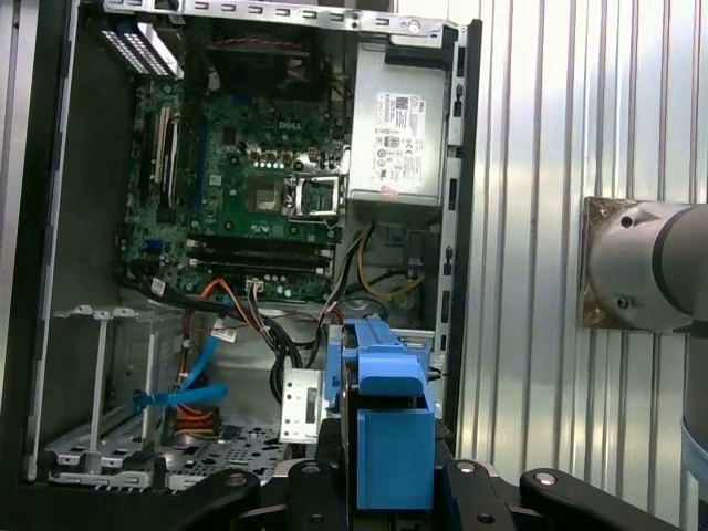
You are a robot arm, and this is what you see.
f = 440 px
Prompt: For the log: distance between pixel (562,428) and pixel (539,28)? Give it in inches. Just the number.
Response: 19.5

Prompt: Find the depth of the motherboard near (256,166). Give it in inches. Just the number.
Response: 19.9

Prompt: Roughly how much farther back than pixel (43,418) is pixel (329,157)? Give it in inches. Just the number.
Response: 6.0

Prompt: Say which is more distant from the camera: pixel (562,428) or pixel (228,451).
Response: pixel (562,428)

